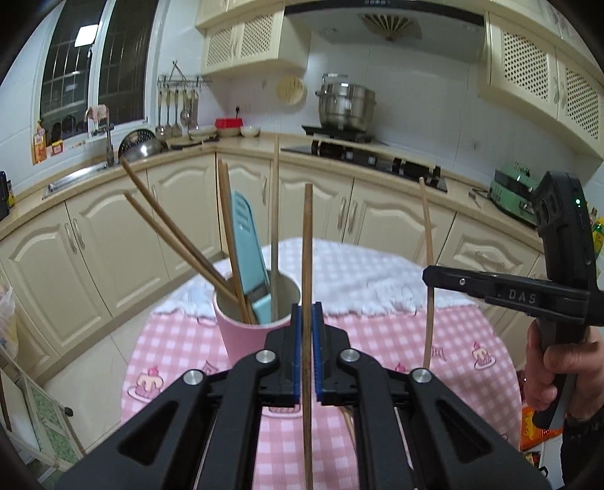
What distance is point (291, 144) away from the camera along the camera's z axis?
120.3cm

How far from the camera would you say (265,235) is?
124.1cm

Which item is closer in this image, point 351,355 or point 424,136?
point 351,355

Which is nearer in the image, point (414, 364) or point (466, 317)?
point (414, 364)

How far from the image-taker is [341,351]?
8.1 centimetres

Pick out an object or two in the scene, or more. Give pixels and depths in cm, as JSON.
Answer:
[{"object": "light-blue utensil", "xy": [247, 256], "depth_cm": 21.9}, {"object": "desk", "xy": [396, 331], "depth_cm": 30.7}, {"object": "pink cup", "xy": [241, 335], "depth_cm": 17.4}, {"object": "upright chopstick", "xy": [307, 264], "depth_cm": 14.4}]

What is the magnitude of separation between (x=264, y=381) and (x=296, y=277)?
322mm

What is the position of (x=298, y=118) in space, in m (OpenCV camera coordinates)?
(-0.040, -0.928, 1.423)

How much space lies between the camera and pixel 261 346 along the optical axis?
18.1 centimetres

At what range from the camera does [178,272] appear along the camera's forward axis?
4.116 feet

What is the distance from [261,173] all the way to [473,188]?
1.113m

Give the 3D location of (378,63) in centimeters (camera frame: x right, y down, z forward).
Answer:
(43.9, -112.5, 98.7)

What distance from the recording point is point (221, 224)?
141.5cm

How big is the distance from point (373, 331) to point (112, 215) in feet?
3.600

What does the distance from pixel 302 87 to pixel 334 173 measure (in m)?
0.875

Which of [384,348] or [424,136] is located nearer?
[384,348]

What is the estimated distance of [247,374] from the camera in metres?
0.068

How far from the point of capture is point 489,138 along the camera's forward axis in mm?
861
